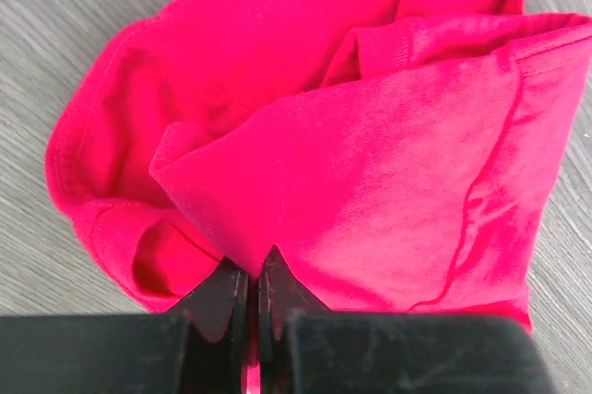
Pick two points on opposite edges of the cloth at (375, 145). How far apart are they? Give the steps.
Physical span ≈ 21.8 cm
Opposite edges: (55, 130), (562, 155)
Span in pixels = √((562 - 55)² + (155 - 130)²) = 508 px
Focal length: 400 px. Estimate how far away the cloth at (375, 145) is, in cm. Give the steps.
Distance from the camera = focal length × physical span / span in pixels = 400 × 21.8 / 508 = 17.2 cm
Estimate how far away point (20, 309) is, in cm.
18.8
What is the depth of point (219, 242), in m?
0.120
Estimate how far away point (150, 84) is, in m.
0.158
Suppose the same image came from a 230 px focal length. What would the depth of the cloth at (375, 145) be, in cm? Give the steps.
Distance from the camera = focal length × physical span / span in pixels = 230 × 21.8 / 508 = 9.9 cm
